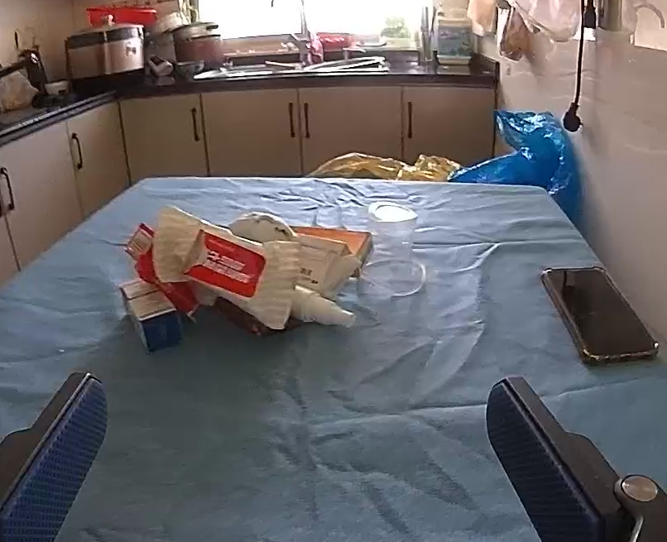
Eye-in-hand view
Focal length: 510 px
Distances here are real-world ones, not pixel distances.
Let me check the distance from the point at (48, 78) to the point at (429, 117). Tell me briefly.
Around 165.8 centimeters, point to point.
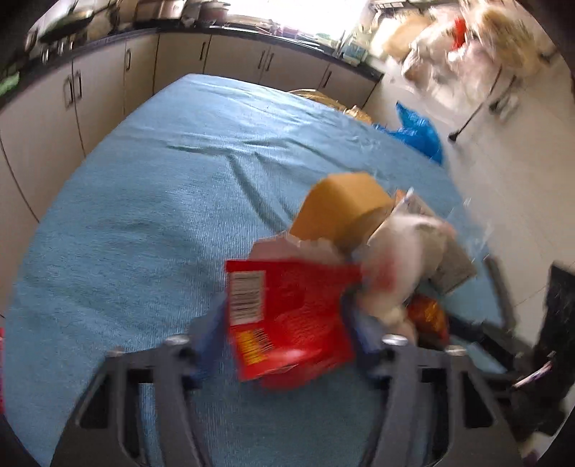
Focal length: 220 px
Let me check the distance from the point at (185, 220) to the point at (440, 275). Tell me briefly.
Around 23.9 centimeters, point to point.
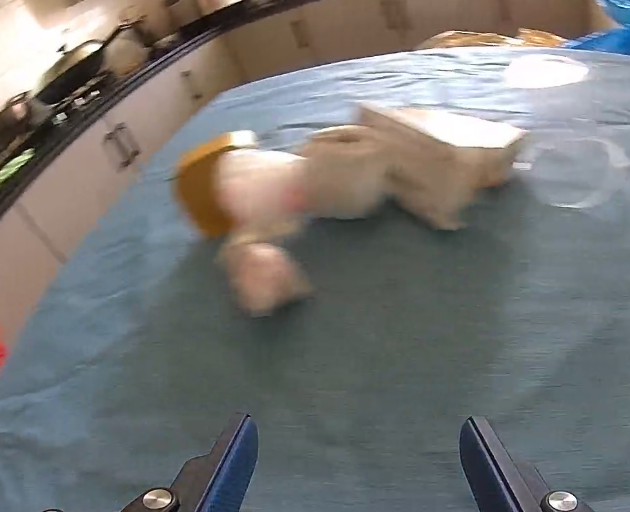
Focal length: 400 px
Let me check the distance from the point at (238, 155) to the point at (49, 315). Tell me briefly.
Around 24.3 centimeters, point to point.
